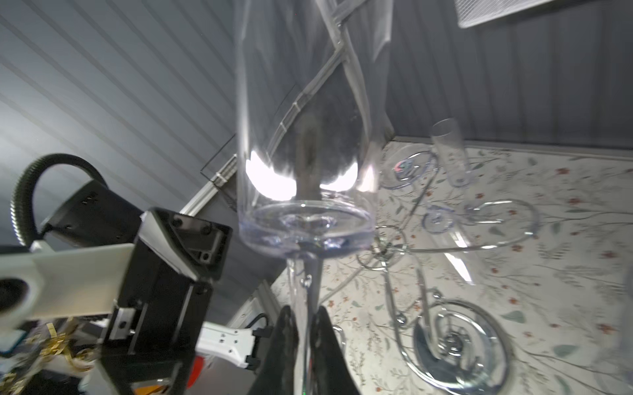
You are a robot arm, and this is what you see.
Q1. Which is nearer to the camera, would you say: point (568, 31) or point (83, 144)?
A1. Point (568, 31)

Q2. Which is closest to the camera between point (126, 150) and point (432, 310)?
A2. Point (432, 310)

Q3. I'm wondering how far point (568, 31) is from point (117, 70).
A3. Approximately 90.3 centimeters

